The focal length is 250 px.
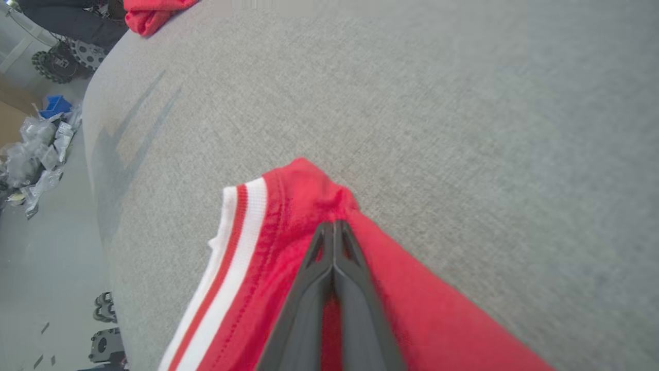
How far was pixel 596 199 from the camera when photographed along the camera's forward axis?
0.074 metres

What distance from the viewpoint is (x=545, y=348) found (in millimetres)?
65

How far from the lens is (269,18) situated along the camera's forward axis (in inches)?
7.49

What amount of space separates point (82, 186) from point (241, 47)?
110.2 cm

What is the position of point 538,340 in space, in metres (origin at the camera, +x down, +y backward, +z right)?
(0.042, -0.066, 0.057)

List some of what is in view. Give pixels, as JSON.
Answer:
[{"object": "folded garment", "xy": [289, 216]}, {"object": "crumpled garment", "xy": [154, 13]}]

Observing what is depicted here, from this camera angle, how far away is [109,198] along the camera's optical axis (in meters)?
0.200

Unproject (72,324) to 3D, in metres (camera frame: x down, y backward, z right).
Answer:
(0.382, -0.652, -0.696)

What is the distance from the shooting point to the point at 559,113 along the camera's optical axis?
0.089 metres

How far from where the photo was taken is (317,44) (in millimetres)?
155

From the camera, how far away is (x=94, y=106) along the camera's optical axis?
282mm

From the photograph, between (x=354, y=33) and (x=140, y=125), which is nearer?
(x=354, y=33)

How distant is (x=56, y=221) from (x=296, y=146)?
4.044ft

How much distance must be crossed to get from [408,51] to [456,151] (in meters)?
0.063

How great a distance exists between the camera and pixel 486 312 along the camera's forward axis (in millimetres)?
74

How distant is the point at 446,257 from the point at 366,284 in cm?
3.3

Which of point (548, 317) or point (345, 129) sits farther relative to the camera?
point (345, 129)

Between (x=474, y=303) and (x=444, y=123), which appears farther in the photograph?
(x=444, y=123)
